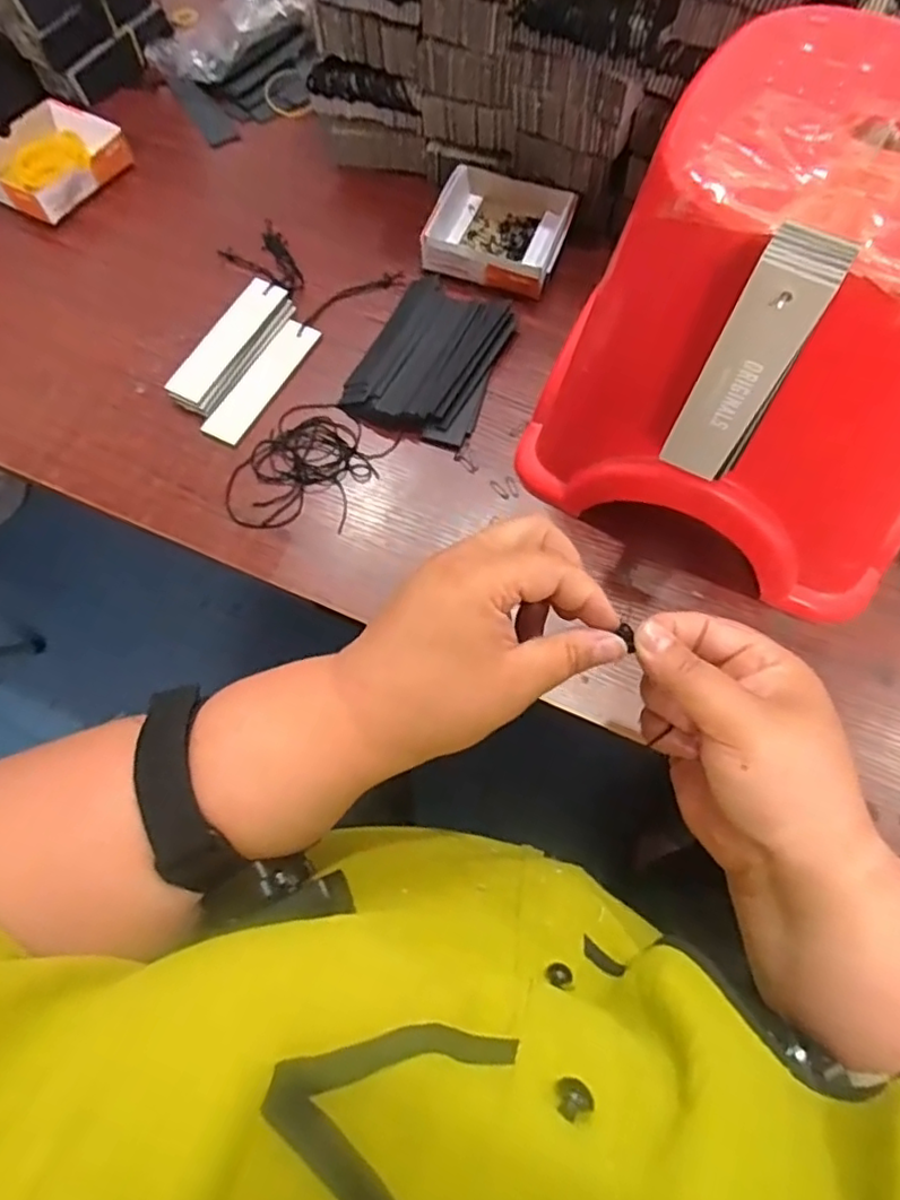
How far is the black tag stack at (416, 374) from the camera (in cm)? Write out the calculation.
Endpoints: (439, 281), (376, 427)
Real span ≈ 12.7 cm
Span in pixels = √((439 − 376)² + (427 − 281)²) = 159 px
Focal length ≈ 680 px
Distance = focal length × real span / span in pixels = 680 × 12.7 / 159 = 54.3 cm
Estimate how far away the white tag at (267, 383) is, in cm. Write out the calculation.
Endpoints: (309, 327), (215, 439)
Real span ≈ 11.8 cm
Span in pixels = √((309 − 215)² + (439 − 327)²) = 146 px
Distance = focal length × real span / span in pixels = 680 × 11.8 / 146 = 55.0 cm
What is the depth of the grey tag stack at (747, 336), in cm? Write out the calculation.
Endpoints: (821, 233), (691, 475)
Real span ≈ 13.1 cm
Span in pixels = √((821 − 691)² + (475 − 233)²) = 275 px
Distance = focal length × real span / span in pixels = 680 × 13.1 / 275 = 32.4 cm
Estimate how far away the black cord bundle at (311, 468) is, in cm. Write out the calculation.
Endpoints: (335, 404), (249, 529)
Real span ≈ 11.4 cm
Span in pixels = √((335 − 249)² + (529 − 404)²) = 152 px
Distance = focal length × real span / span in pixels = 680 × 11.4 / 152 = 51.0 cm
